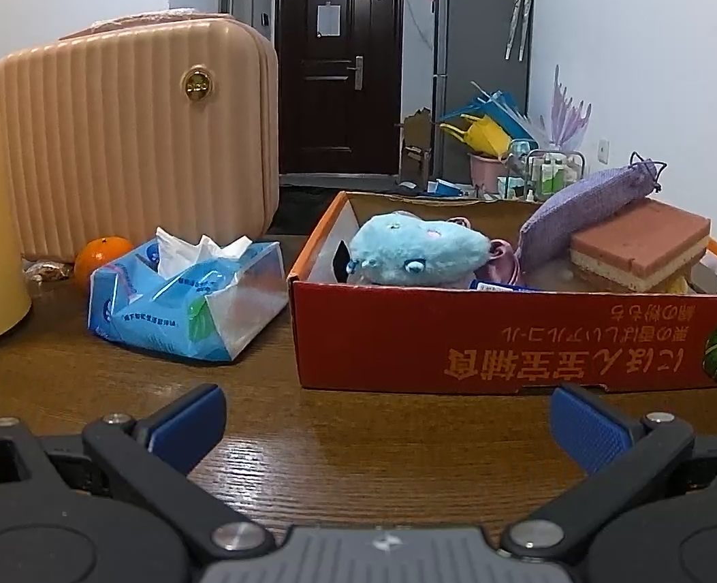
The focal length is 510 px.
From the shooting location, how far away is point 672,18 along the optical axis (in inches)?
42.15

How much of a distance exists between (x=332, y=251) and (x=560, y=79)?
2.215m

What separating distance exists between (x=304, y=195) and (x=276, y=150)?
2.530ft

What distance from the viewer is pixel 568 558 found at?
57mm

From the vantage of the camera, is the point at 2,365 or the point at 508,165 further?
the point at 508,165

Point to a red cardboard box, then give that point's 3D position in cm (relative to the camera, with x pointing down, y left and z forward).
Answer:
(536, 347), at (3.2, -9.9, 27.4)

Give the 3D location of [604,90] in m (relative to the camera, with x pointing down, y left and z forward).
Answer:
(-0.739, -0.907, 1.628)

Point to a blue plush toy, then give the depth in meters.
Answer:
[420,251], 0.294 meters

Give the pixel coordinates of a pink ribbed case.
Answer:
(134,135)

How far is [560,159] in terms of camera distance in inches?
72.08

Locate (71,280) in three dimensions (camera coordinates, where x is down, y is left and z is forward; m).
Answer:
(-0.007, 0.287, 0.453)

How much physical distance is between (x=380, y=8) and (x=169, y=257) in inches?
175.30

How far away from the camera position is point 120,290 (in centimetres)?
33.3

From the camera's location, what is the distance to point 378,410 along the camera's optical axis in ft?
0.930

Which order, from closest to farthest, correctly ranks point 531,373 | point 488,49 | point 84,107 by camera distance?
point 531,373 → point 84,107 → point 488,49

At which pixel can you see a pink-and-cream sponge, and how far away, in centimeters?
(641, 248), 30.8 centimeters

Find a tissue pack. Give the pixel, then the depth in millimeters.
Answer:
[188, 299], 328 millimeters

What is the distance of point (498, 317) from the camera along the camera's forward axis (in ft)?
0.879

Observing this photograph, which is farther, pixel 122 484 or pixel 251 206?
pixel 251 206

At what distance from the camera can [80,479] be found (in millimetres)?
87

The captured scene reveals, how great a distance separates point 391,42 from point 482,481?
179.39 inches

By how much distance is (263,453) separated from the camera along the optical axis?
0.248 metres

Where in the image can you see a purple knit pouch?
[587,210]
